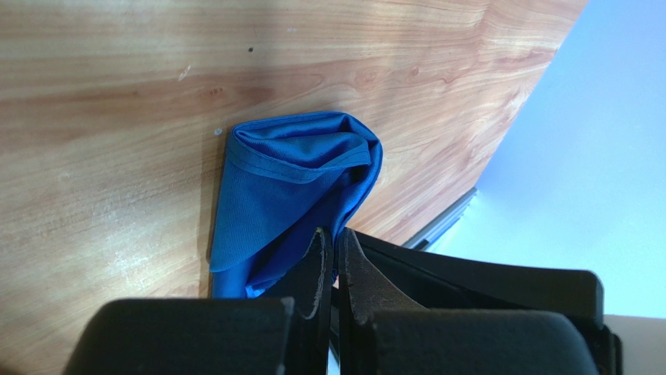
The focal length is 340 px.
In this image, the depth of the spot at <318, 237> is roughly thirteen centimetres.
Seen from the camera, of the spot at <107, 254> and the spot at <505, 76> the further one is the spot at <505, 76>.
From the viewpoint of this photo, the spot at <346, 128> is sixteen centimetres away.
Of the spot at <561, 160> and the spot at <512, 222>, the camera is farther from the spot at <512, 222>.
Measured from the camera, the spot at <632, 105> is forty-nine centimetres away.
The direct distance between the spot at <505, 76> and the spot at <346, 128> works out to twenty-eight centimetres.
